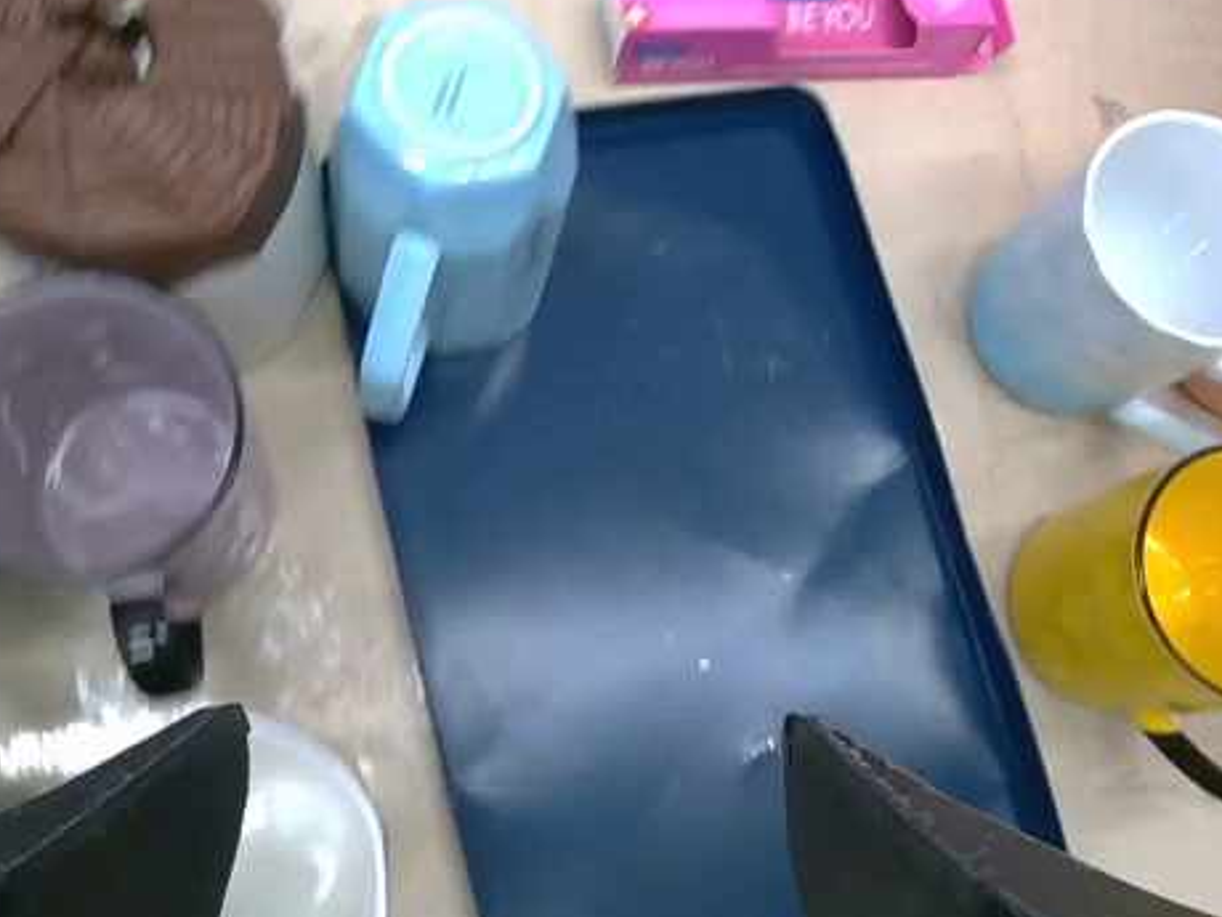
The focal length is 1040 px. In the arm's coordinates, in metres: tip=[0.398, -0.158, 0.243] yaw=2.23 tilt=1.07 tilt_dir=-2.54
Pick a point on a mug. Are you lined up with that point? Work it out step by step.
Mug: at (1204, 586)
Going straight down, the gripper lands at: (469, 773)
Offset right in the image ≈ 0.280 m
Offset up in the image ≈ 0.069 m
Image right, in the arm's axes = (cos(yaw), sin(yaw)) = (cos(2.23), sin(2.23)) = (-0.612, 0.790)
Image up, in the arm's axes = (-sin(yaw), cos(yaw)) = (-0.790, -0.612)
Move = offset right × image right + offset up × image up = 0.280 × (-0.612, 0.790) + 0.069 × (-0.790, -0.612) = (-0.226, 0.179) m
Goal = tip + move = (0.398, -0.158) + (-0.226, 0.179) = (0.172, 0.021) m
Distance to move = √((-0.226)² + 0.179²) = 0.288 m
Lined up (within 0.02 m)? 0.288 ≥ 0.02, so no
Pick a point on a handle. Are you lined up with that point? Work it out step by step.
Handle: at (397, 346)
Going straight down, the gripper lands at: (469, 773)
Offset right in the image ≈ -0.027 m
Offset up in the image ≈ 0.131 m
Image right, in the arm's axes = (cos(yaw), sin(yaw)) = (cos(2.23), sin(2.23)) = (-0.612, 0.790)
Image up, in the arm's axes = (-sin(yaw), cos(yaw)) = (-0.790, -0.612)
Move = offset right × image right + offset up × image up = -0.027 × (-0.612, 0.790) + 0.131 × (-0.790, -0.612) = (-0.087, -0.102) m
Goal = tip + move = (0.398, -0.158) + (-0.087, -0.102) = (0.311, -0.260) m
Distance to move = √((-0.087)² + (-0.102)²) = 0.134 m
Lined up (within 0.02 m)? 0.134 ≥ 0.02, so no
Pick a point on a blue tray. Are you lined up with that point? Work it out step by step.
Blue tray: at (673, 519)
Going straight down, the gripper lands at: (469, 773)
Offset right in the image ≈ 0.076 m
Offset up in the image ≈ 0.094 m
Image right, in the arm's axes = (cos(yaw), sin(yaw)) = (cos(2.23), sin(2.23)) = (-0.612, 0.790)
Image up, in the arm's axes = (-sin(yaw), cos(yaw)) = (-0.790, -0.612)
Move = offset right × image right + offset up × image up = 0.076 × (-0.612, 0.790) + 0.094 × (-0.790, -0.612) = (-0.121, 0.003) m
Goal = tip + move = (0.398, -0.158) + (-0.121, 0.003) = (0.277, -0.155) m
Distance to move = √((-0.121)² + 0.003²) = 0.121 m
Lined up (within 0.02 m)? 0.121 ≥ 0.02, so no
